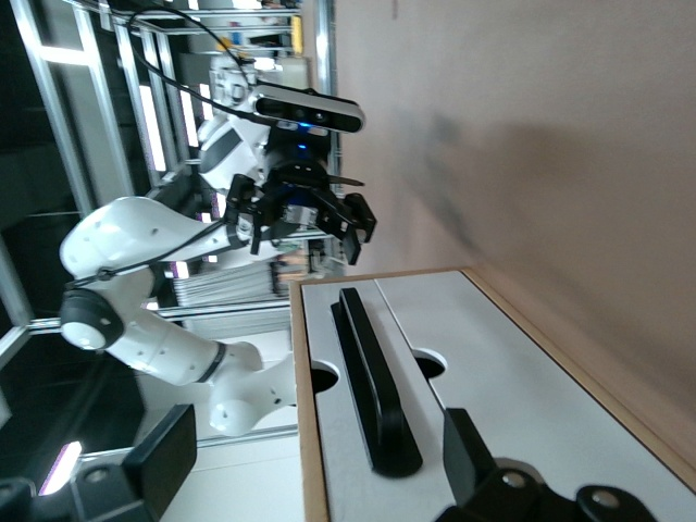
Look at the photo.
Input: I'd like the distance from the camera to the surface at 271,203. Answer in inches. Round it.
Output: 17
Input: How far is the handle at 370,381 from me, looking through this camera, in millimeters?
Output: 253
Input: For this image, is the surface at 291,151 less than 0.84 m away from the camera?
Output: yep
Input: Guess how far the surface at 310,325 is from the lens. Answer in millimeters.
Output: 371
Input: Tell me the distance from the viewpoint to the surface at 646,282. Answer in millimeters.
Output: 242
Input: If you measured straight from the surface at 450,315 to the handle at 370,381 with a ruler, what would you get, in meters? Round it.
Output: 0.15
